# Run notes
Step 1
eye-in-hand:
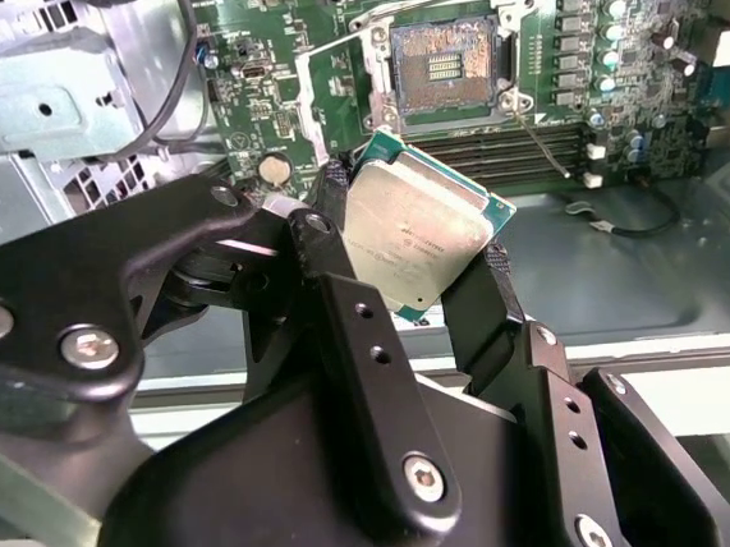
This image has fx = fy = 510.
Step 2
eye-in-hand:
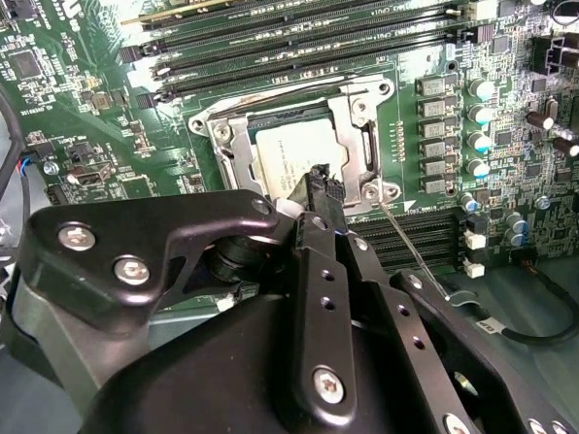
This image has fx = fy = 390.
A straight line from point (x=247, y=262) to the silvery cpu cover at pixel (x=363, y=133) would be 10.8 cm long.
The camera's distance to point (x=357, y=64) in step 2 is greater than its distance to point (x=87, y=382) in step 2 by 11.8 cm.
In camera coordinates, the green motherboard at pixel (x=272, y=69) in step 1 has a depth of 29.4 cm.
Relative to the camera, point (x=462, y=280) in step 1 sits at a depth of 15.2 cm.
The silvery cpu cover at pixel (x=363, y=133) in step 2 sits 19.2 cm from the camera.
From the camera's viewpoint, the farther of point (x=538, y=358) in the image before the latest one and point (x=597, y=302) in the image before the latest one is point (x=597, y=302) in the image before the latest one.
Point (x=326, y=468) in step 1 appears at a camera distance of 6.7 cm.
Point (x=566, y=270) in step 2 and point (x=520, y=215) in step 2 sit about 4.5 cm from each other.
